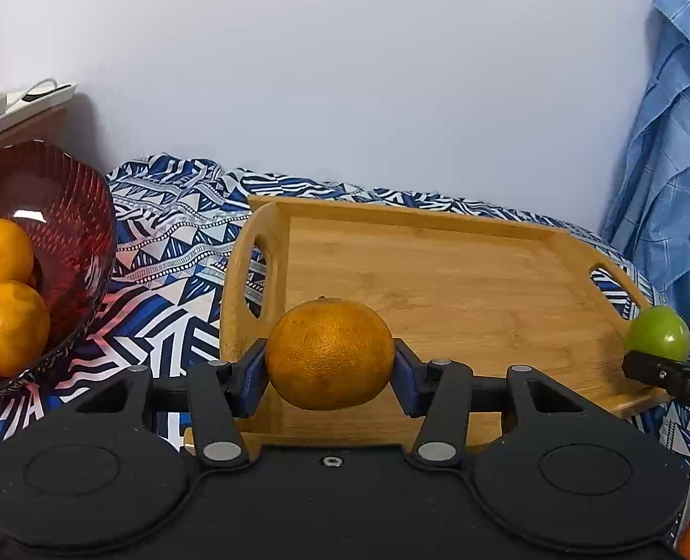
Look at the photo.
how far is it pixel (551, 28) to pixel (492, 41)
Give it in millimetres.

Somewhere around 112 millimeters.

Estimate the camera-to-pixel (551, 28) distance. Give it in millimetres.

About 383 millimeters.

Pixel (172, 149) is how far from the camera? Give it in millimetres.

Approximately 475 millimeters.

